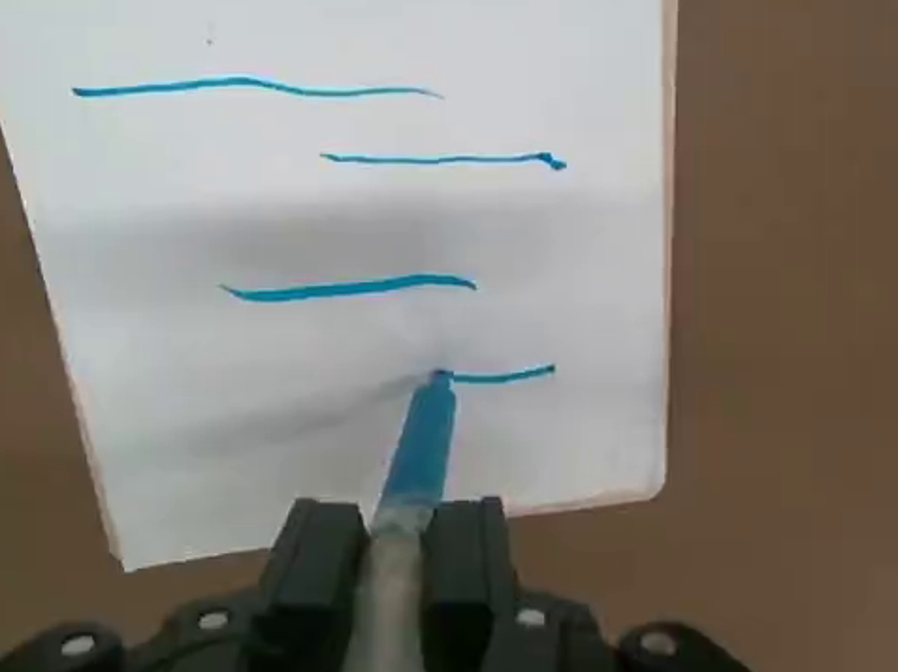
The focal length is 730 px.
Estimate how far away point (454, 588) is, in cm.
11.2
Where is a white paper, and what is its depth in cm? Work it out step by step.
Location: (226, 409)
Opposite edges: (25, 207), (662, 199)
Apparent span = √((662 − 25)² + (207 − 199)²) = 637 px
Real span ≈ 21.9 cm
Distance from the camera = focal length × real span ÷ apparent span = 730 × 21.9 ÷ 637 = 25.1 cm
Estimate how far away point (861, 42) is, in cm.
25.9
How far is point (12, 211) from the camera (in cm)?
23.8
